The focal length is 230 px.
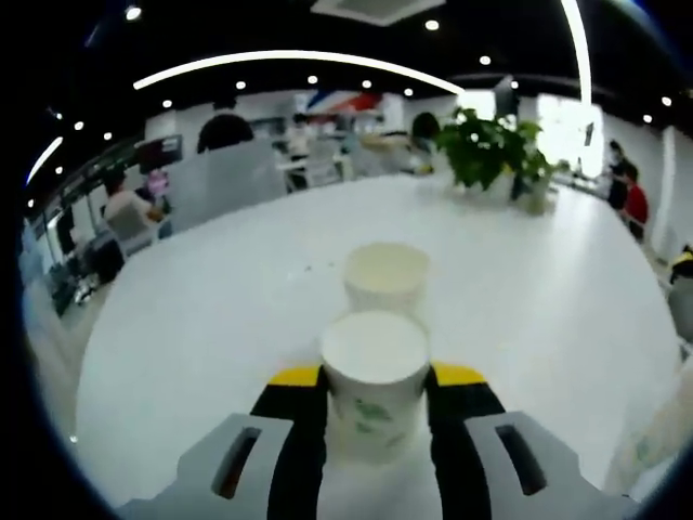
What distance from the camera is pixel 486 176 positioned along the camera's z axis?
1.797 feet

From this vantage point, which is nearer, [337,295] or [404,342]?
[404,342]

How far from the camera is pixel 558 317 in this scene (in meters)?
0.209

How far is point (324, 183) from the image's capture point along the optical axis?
8.414 feet

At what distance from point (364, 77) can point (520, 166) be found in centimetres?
591.0

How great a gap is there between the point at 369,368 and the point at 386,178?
1073mm

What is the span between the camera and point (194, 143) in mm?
2968

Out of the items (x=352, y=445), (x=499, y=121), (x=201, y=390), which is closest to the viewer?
(x=352, y=445)

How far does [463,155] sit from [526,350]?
55.6 centimetres

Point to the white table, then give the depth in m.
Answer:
[184,325], 0.229 m

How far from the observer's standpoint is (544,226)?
47.1 centimetres

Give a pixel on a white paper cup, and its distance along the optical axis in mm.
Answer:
(374, 363), 90 mm

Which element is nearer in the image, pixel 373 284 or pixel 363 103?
pixel 373 284

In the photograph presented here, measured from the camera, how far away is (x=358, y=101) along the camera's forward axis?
15.222 ft

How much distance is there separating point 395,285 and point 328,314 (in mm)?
118

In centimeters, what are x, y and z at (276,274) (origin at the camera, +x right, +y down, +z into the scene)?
(-14.3, 1.3, 33.4)

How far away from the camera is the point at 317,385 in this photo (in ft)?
0.287

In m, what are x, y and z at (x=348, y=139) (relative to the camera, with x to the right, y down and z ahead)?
(-0.432, -2.511, 4.063)

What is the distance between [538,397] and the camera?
0.135 meters

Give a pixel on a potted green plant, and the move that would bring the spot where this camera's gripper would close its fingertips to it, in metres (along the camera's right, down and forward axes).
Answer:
[493, 157], offset (0.332, -0.341, 0.381)
